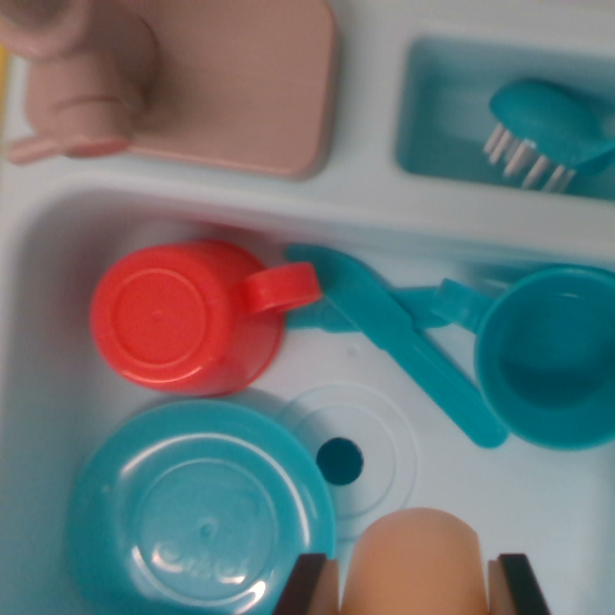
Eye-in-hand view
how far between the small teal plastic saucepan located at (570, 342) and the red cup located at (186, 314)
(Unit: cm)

13.4 cm

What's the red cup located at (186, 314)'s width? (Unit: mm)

65 mm

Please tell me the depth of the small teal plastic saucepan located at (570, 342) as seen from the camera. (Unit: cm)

28.4 cm

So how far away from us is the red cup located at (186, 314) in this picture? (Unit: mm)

249 mm

